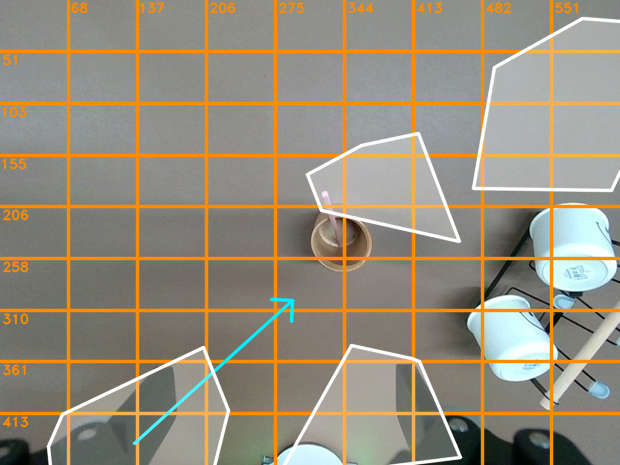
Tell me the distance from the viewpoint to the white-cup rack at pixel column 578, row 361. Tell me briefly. The white-cup rack at pixel column 578, row 361 sits about 47.7 centimeters away.
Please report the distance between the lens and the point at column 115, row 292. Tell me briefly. 67.0 centimeters or so.
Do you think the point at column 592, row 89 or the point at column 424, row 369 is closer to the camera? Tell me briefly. The point at column 592, row 89.
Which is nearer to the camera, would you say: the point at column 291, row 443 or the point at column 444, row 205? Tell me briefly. The closer one is the point at column 444, row 205.
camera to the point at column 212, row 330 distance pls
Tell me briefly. Somewhere near 67.7 centimeters.
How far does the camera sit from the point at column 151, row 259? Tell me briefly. Roughly 65.2 centimeters.
